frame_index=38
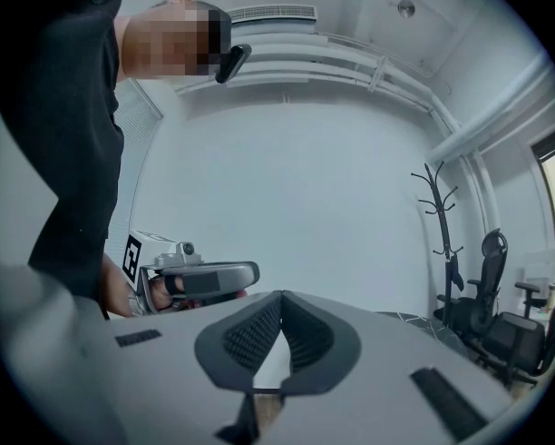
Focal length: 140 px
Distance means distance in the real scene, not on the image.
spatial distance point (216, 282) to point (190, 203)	105.9 centimetres
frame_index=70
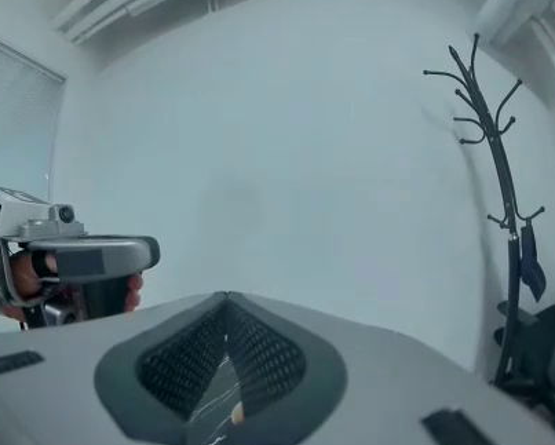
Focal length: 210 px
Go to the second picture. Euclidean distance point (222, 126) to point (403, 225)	99.5 centimetres
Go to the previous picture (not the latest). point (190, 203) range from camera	96.2 centimetres
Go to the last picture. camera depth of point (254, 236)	97.3 centimetres
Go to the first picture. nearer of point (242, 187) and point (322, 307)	Point (322, 307)
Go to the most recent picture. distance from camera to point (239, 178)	97.3 centimetres
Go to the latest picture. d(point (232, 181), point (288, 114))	43.1 centimetres
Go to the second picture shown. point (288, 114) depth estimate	94.2 centimetres
